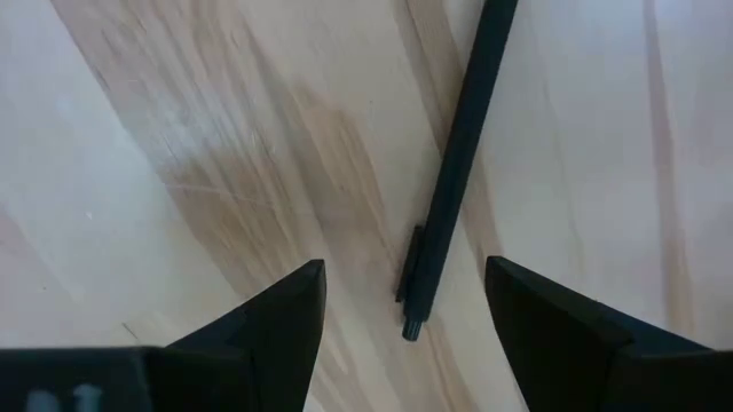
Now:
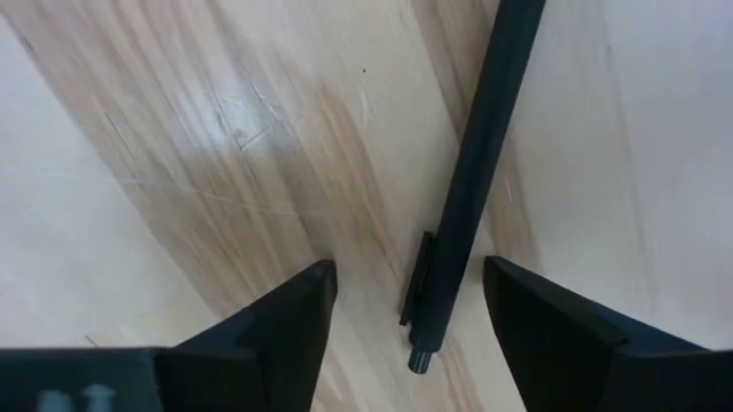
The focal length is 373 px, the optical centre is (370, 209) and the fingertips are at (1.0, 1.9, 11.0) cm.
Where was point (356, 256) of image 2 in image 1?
[360, 245]
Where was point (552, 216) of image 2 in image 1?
[508, 214]
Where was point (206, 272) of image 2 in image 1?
[236, 263]
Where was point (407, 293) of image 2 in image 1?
[401, 276]
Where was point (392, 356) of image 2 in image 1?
[386, 330]
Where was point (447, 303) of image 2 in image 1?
[433, 283]
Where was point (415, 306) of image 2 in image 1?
[407, 286]
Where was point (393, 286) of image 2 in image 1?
[389, 270]
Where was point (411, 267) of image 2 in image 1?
[404, 255]
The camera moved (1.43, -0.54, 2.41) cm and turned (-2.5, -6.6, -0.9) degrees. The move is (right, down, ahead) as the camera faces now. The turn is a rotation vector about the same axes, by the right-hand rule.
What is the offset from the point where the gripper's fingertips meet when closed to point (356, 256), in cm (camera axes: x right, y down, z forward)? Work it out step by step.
Same point in image 1: (360, 245)
Lens distortion: small
Without the rotation = (360, 245) rotated by (2.5, 6.6, 0.9) degrees = (403, 229)
Disparity in x = 403 - 356 = 47 px
Pixels from centre = 403 - 370 = 33 px
Depth = (focal length × move right - pixels from centre × move ahead) / disparity = (373 × 1.43 - 33 × 2.41) / 47 = (533.39 - 79.53) / 47 = 453.86 / 47 = 9.7 cm
Right of the camera = (x - centre x) × depth / focal length = (356 - 370) × 9.7 / 373 = -0.4 cm
Down from the camera = (y - centre y) × depth / focal length = (256 - 209) × 9.7 / 373 = 1.2 cm
From the fingertips = (right, down, depth) - fingertips = (-0.4, 1.2, 9.7) - (1.0, 1.9, 11.0) = (-1.4, -0.7, -1.3) cm
Between the fingers? maybe
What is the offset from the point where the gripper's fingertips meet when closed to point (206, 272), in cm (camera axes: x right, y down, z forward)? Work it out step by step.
Same point in image 1: (236, 263)
Lens distortion: small
Without the rotation = (236, 263) rotated by (2.5, 6.6, 0.9) degrees = (283, 243)
Disparity in x = 283 - 206 = 77 px
Pixels from centre = 283 - 370 = -87 px
Depth = (focal length × move right - pixels from centre × move ahead) / disparity = (373 × 1.43 - (-87) × 2.41) / 77 = (533.39 - (-209.67)) / 77 = 743.06 / 77 = 9.7 cm
Right of the camera = (x - centre x) × depth / focal length = (206 - 370) × 9.7 / 373 = -4.3 cm
Down from the camera = (y - centre y) × depth / focal length = (272 - 209) × 9.7 / 373 = 1.6 cm
From the fingertips = (right, down, depth) - fingertips = (-4.3, 1.6, 9.7) - (1.0, 1.9, 11.0) = (-5.3, -0.3, -1.3) cm
Between the fingers? no
